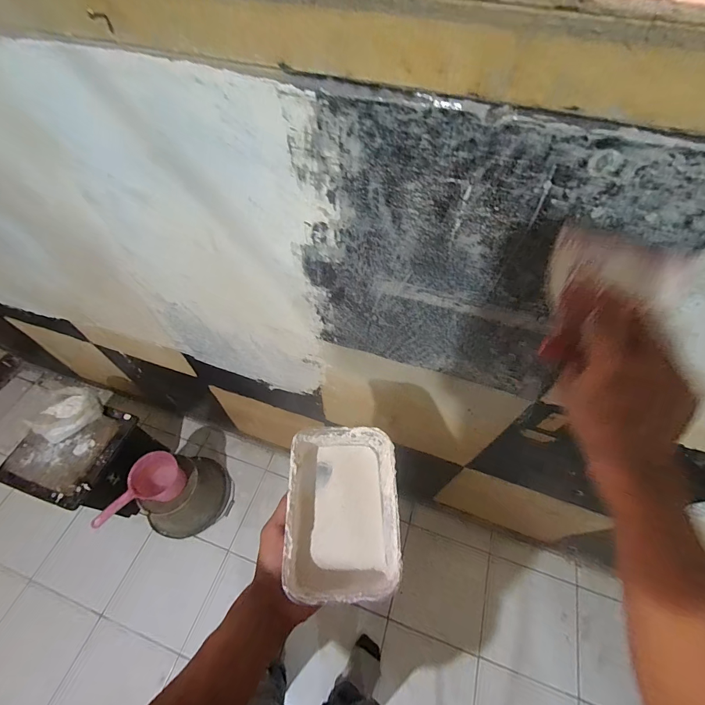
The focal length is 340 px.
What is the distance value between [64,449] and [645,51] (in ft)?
4.61

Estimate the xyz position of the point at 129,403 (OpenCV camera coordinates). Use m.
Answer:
(-0.915, 0.209, 1.404)

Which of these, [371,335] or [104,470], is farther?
[104,470]

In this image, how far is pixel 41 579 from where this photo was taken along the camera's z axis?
46.45 inches

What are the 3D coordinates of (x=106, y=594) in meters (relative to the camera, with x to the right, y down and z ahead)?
(-0.830, 0.818, 1.156)

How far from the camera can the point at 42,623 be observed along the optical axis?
1.12m

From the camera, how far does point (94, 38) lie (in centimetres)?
33.1

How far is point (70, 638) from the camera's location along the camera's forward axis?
1097 mm

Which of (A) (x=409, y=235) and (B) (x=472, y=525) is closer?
(A) (x=409, y=235)

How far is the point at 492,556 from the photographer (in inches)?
48.41

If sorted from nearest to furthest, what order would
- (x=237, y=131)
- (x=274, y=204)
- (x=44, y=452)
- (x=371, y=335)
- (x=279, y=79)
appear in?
(x=279, y=79)
(x=237, y=131)
(x=274, y=204)
(x=371, y=335)
(x=44, y=452)

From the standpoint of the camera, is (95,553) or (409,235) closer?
(409,235)

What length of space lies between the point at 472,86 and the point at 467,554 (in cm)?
139.6

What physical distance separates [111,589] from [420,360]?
135.6 cm

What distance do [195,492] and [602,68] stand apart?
1480mm

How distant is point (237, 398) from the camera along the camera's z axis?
134.9 centimetres

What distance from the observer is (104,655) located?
109.3 cm

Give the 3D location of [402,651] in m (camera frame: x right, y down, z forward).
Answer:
(0.165, 0.979, 1.121)

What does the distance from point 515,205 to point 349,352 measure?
0.38 meters

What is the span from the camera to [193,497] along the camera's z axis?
1.28 metres

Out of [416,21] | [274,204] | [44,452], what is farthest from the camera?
[44,452]

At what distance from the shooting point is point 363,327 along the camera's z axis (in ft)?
1.84

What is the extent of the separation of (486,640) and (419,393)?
1.03m
